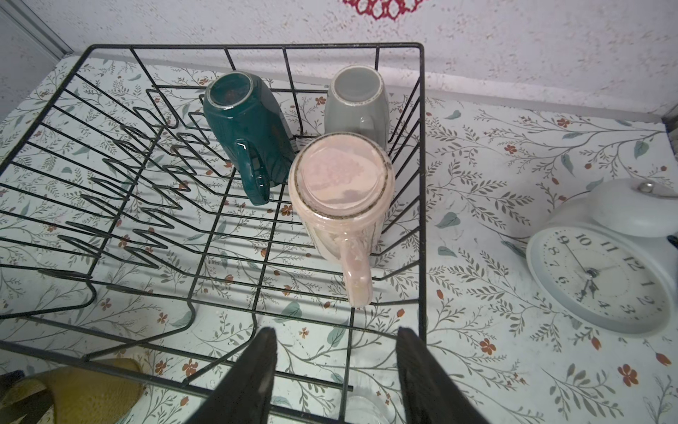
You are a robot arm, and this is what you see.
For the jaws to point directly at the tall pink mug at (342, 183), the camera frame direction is up.
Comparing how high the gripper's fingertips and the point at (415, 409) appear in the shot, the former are higher.
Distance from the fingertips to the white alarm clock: 25.9 cm.
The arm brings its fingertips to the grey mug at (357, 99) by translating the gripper 1.9 cm right, 7.2 cm up and 19.1 cm forward.
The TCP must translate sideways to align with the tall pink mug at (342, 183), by 0.3 cm right.
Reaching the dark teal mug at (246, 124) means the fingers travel 9.2 cm left, 5.1 cm up and 18.4 cm forward.
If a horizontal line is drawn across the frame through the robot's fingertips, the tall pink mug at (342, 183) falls above it.
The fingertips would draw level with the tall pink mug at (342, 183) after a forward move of 10.7 cm.
